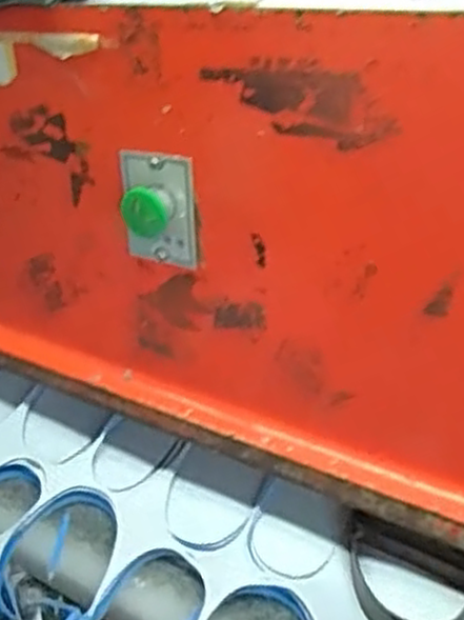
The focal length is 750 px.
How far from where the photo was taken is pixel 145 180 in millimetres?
553

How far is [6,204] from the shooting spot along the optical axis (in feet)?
2.137

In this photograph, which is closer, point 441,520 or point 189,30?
point 189,30

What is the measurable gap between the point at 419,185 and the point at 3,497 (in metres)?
0.437

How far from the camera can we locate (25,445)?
698mm

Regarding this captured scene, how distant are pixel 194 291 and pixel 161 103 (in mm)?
148

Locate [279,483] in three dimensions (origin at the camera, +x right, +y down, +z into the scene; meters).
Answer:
(0.033, 0.131, 0.643)

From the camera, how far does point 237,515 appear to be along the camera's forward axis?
2.097 ft

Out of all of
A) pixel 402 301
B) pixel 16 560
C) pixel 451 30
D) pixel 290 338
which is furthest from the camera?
pixel 16 560

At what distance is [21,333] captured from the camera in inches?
27.44

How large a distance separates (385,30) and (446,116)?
0.198ft

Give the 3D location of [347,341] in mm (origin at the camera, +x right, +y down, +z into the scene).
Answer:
(77, 18, 552)

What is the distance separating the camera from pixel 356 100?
455mm

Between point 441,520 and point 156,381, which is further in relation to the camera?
point 156,381

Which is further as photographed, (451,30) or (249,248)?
(249,248)

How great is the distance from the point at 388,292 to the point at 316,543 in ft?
0.704

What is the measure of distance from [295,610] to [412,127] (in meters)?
0.341

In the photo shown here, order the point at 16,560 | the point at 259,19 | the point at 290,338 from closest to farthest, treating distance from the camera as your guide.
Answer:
the point at 259,19 → the point at 290,338 → the point at 16,560

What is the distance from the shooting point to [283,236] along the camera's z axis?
529mm

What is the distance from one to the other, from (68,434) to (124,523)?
11.0 cm

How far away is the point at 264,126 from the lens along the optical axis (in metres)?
0.492

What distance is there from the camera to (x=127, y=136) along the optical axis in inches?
21.42

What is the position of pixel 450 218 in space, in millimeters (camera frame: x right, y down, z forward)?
(129, -58, 475)
